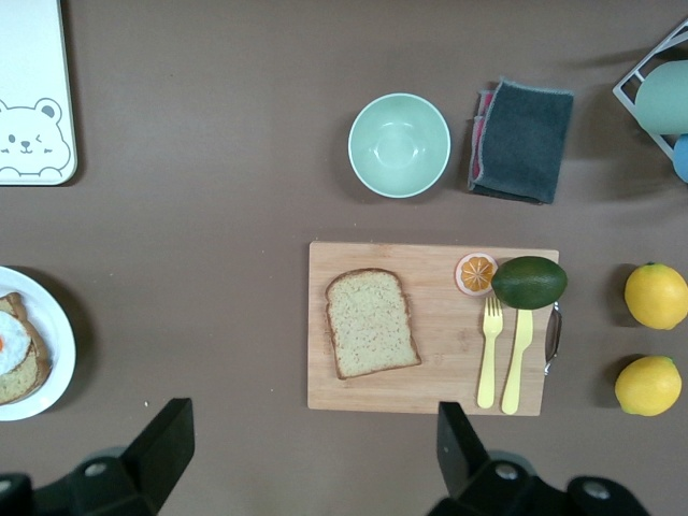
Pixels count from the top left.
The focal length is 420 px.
For the green bowl seen at column 400, row 145, the width is 12.0 centimetres.
The cutting board seen at column 445, row 316 has a depth from the camera of 56.2 centimetres.
The 3D distance between the plate seen at column 46, row 314 and the cutting board seen at column 445, row 316 comes to 54.2 centimetres.
